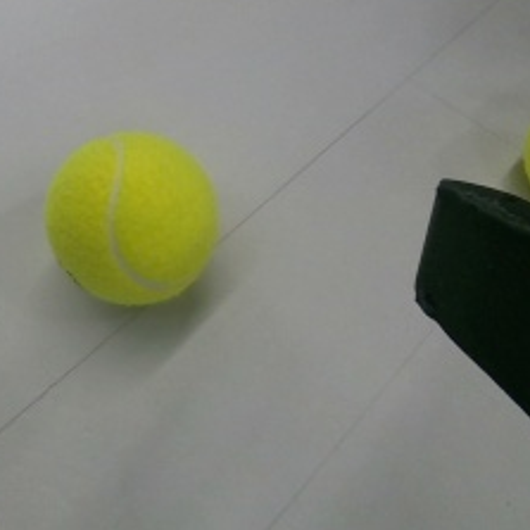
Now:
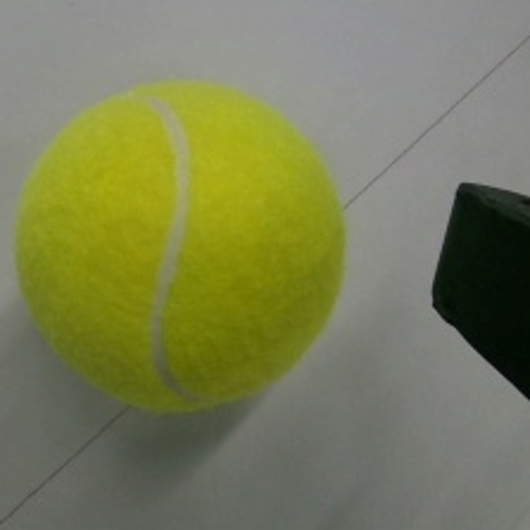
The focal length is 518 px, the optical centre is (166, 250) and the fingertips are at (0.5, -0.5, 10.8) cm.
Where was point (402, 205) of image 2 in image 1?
[285, 218]
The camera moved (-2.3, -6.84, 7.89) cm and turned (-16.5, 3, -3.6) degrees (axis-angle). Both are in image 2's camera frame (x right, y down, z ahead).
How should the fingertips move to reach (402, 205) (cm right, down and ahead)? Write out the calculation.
Same point in image 1: (285, 218)
Lens distortion: small
With the camera's turn undone = (285, 218) rotated by (16.5, -3, 3.6) degrees = (270, 70)
Disparity in y = 70 − 205 = -135 px
Pixels from centre = 70 − 250 = -180 px
Depth = (focal length × move down − pixels from centre × move ahead) ÷ disparity = (518 × (-6.84) − (-180) × 7.89) ÷ (-135) = (-3543.12 − (-1420.2)) ÷ (-135) = -2122.92 ÷ (-135) = 15.7 cm
Right of the camera = (x − centre x) × depth ÷ focal length = (402 − 166) × 15.7 ÷ 518 = 7.2 cm
Down from the camera = (y − centre y) × depth ÷ focal length = (205 − 250) × 15.7 ÷ 518 = -1.4 cm
From the fingertips = (right, down, depth) − fingertips = (7.2, -1.4, 15.7) − (0.5, -0.5, 10.8) = (6.7, -0.9, 4.9) cm
Is that point where the fingertips would close? no
